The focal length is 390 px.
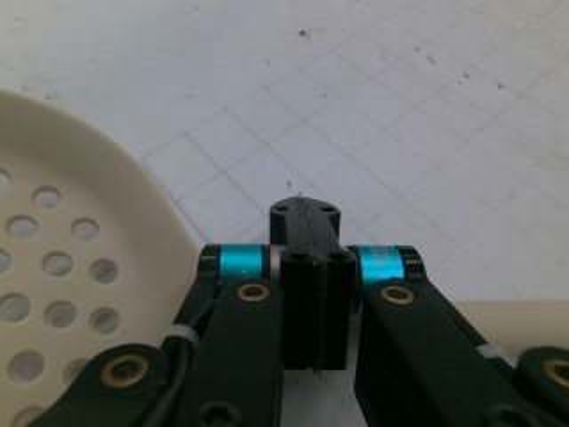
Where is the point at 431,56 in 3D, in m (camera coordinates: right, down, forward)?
(0.066, -0.071, 0.177)

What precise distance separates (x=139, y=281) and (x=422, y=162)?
10.4 cm

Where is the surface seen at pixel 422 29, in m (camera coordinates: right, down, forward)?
(0.066, -0.088, 0.188)

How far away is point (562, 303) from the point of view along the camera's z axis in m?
0.10

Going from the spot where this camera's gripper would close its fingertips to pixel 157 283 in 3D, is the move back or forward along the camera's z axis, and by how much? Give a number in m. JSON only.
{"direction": "back", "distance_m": 0.018}

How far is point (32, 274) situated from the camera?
0.09 m

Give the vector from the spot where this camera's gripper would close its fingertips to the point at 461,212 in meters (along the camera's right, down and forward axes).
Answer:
(0.055, -0.008, 0.017)

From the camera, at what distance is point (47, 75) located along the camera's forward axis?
0.527 feet

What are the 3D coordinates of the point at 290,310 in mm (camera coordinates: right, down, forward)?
(1, 19, 74)

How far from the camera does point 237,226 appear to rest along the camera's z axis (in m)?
0.12

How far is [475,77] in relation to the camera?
0.17m

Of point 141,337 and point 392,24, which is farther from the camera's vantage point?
point 392,24

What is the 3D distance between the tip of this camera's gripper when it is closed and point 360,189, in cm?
3.4

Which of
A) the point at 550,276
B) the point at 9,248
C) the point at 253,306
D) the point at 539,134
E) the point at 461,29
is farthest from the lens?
the point at 461,29

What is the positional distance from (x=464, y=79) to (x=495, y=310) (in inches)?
4.46

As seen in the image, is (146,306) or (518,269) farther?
(518,269)

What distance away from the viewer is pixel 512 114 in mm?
158

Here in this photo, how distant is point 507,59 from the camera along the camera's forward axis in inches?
6.96

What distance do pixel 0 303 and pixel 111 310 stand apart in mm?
25

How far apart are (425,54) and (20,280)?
0.18 m

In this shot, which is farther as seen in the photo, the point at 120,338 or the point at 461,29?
the point at 461,29

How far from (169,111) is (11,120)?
68 mm

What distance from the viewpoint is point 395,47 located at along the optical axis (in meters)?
0.18

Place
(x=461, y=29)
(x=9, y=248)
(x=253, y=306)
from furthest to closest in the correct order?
(x=461, y=29)
(x=9, y=248)
(x=253, y=306)

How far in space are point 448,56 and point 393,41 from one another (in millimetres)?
25

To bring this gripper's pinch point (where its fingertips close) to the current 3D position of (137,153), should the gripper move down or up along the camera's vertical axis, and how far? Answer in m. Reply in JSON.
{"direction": "up", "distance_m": 0.029}

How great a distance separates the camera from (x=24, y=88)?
0.16 m
